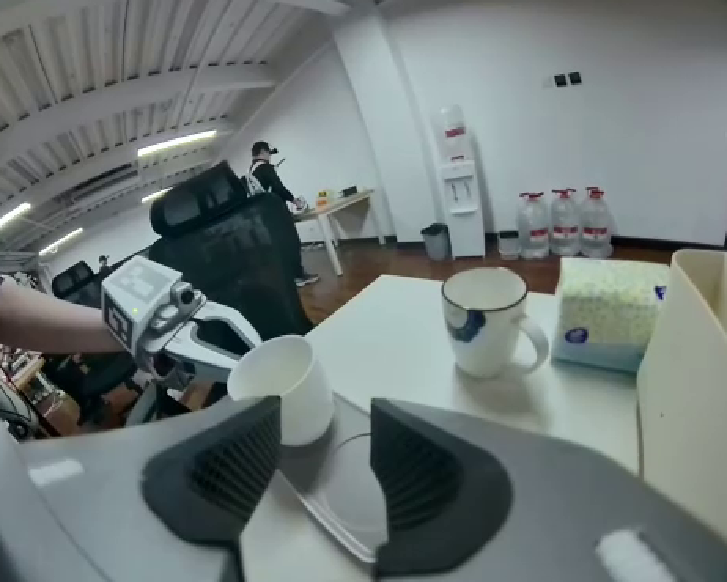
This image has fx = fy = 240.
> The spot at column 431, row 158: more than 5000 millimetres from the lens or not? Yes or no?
No.
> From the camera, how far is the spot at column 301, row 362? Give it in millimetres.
About 217 millimetres.
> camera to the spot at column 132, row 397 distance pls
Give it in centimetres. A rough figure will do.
About 137 centimetres.
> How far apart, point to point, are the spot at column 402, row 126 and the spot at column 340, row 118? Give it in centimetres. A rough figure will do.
About 95 centimetres.
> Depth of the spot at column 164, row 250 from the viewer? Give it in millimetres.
About 633 millimetres.
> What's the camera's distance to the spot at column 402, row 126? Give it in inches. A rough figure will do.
About 83 inches.
